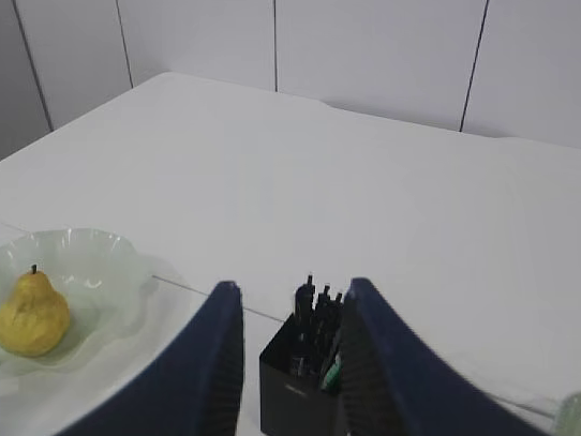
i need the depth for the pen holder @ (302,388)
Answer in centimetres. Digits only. 43.8
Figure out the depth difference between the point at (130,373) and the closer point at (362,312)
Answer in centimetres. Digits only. 46.6
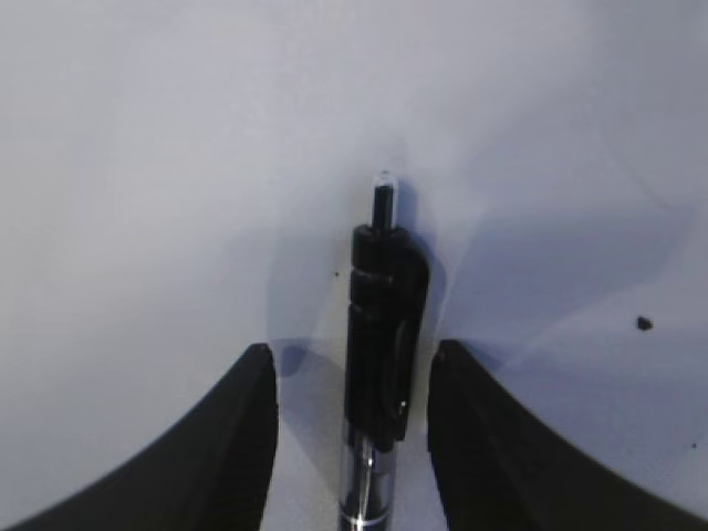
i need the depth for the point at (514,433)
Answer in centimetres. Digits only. 8.1
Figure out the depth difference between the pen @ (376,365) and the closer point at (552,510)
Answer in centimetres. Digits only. 5.2
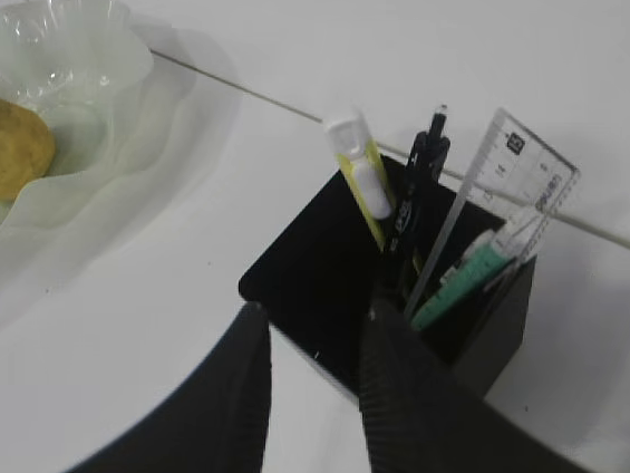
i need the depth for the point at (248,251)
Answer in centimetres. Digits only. 31.8
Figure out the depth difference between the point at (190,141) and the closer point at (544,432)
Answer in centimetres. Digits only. 14.2
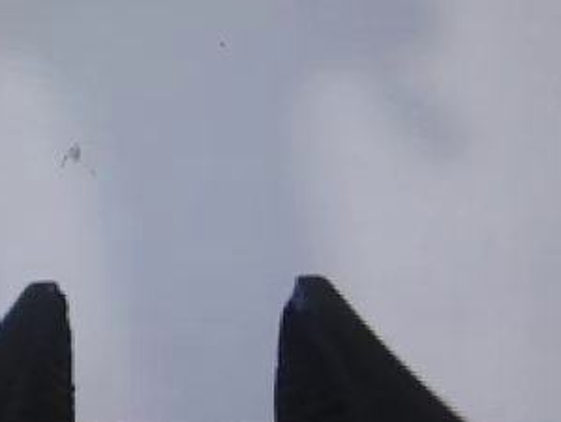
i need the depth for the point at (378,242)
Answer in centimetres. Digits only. 30.7
